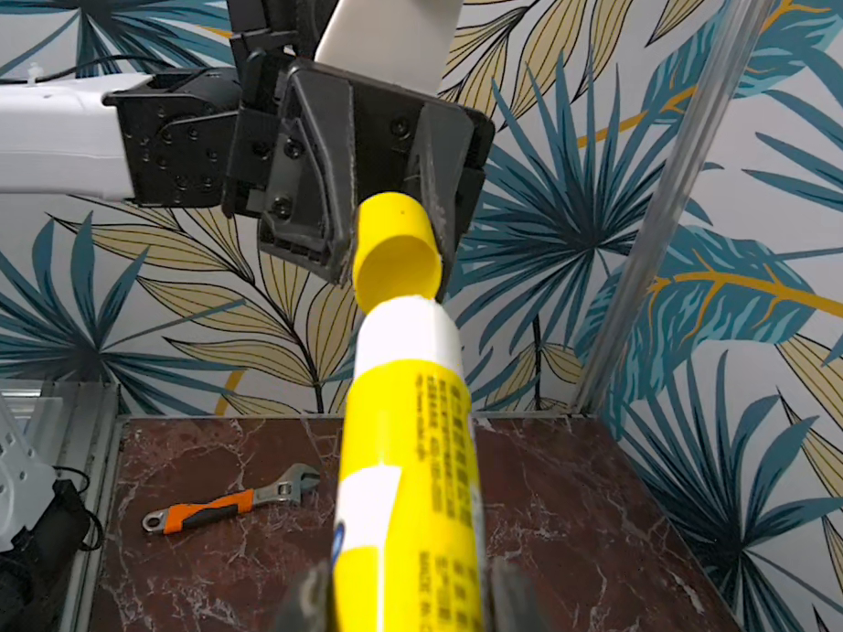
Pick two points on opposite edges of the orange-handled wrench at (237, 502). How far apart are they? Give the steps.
Actual size ≈ 19.8 cm
Opposite edges: (148, 532), (320, 475)
Size in the image = √((320 − 148)² + (532 − 475)²) = 181 px
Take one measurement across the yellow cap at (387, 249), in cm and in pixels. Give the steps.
Actual size ≈ 2.1 cm
Opposite edges: (354, 257), (434, 239)
Size in the image = √((434 − 354)² + (257 − 239)²) = 82 px
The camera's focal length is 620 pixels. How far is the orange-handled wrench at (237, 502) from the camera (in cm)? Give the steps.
Distance from the camera = focal length × actual size / size in the image = 620 × 19.8 / 181 = 67.8 cm
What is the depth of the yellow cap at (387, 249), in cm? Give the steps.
Distance from the camera = focal length × actual size / size in the image = 620 × 2.1 / 82 = 15.9 cm
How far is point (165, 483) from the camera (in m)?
0.712
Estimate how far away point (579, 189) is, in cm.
86.3
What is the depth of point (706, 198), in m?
0.849
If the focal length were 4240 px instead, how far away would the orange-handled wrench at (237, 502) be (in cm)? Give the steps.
Distance from the camera = focal length × actual size / size in the image = 4240 × 19.8 / 181 = 463.8 cm
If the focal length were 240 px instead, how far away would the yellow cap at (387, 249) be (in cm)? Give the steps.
Distance from the camera = focal length × actual size / size in the image = 240 × 2.1 / 82 = 6.1 cm
